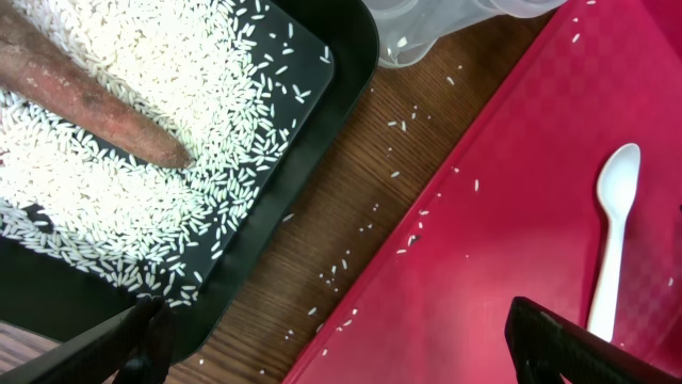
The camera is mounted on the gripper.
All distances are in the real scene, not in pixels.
distance the spot at pixel 496,28 to the spot at pixel 620,297:
23.6 cm
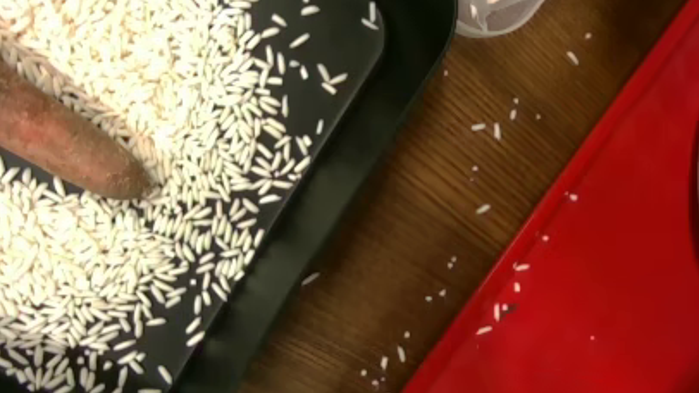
distance the spot at pixel 625,214 to the spot at pixel 512,114:
6.4 cm
